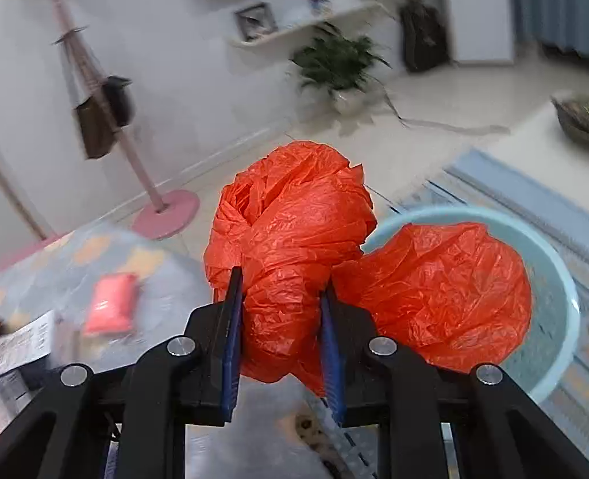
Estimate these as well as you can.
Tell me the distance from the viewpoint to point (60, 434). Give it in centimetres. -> Point (60, 434) sits about 5 cm away.
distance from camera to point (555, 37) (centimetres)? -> 164 cm, roughly.
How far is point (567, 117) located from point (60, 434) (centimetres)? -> Just about 109 cm.
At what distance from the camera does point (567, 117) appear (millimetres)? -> About 710 mm.
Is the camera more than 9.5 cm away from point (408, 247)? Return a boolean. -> True
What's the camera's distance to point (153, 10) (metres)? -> 1.30 m from the camera.
